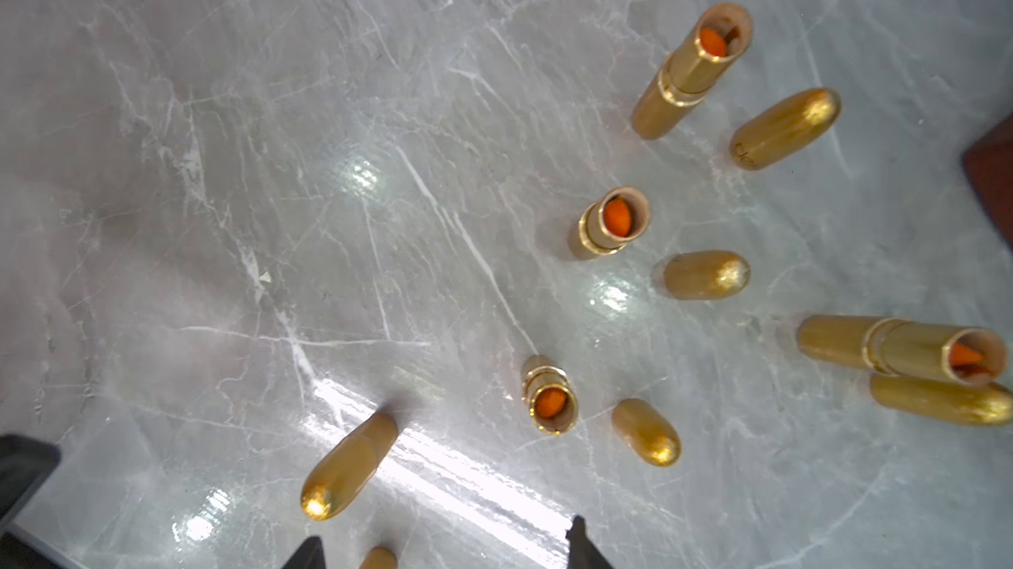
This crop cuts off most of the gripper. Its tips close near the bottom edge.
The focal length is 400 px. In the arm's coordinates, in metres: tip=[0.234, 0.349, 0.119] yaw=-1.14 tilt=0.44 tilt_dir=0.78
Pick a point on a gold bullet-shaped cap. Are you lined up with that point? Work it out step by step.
Gold bullet-shaped cap: at (349, 465)
Going straight down, the gripper lands at: (483, 427)
Gap right in the picture ≈ -0.047 m
Gap up in the picture ≈ -0.001 m
Picture right, in the arm's axes = (cos(yaw), sin(yaw)) = (cos(-1.14), sin(-1.14)) = (0.418, -0.909)
Picture up, in the arm's axes = (-sin(yaw), cos(yaw)) = (0.909, 0.418)
Move = gap right × picture right + gap up × picture up = -0.047 × (0.418, -0.909) + (-0.001) × (0.909, 0.418) = (-0.021, 0.042) m
Goal = tip + move = (0.234, 0.349) + (-0.021, 0.042) = (0.213, 0.391) m
Length of the move = √((-0.021)² + 0.042²) = 0.047 m
Lined up (within 0.02 m)? 0.047 ≥ 0.02, so no
